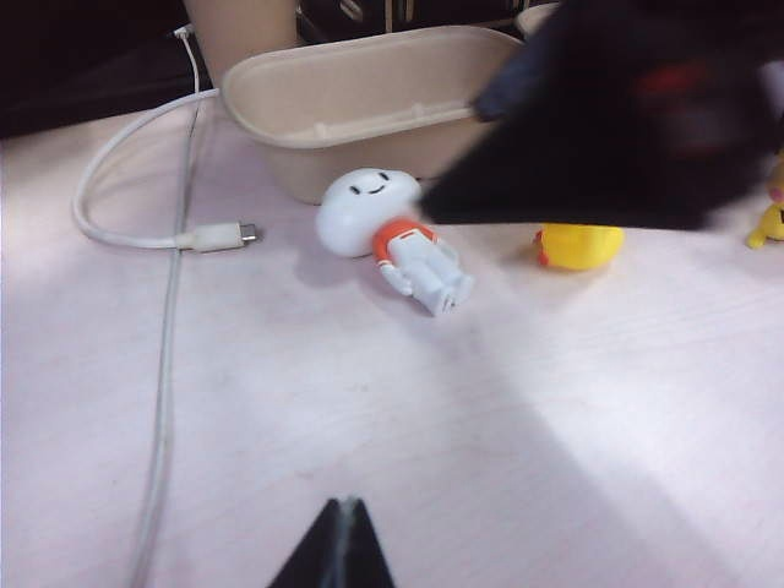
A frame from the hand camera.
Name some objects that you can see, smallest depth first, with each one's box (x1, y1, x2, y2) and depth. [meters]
1. yellow toy figurine: [534, 223, 624, 271], 0.252 m
2. white cartoon figurine: [316, 168, 474, 315], 0.254 m
3. white USB cable: [71, 27, 257, 252], 0.275 m
4. beige cup: [184, 0, 298, 86], 0.327 m
5. beige rectangular container: [222, 27, 518, 203], 0.355 m

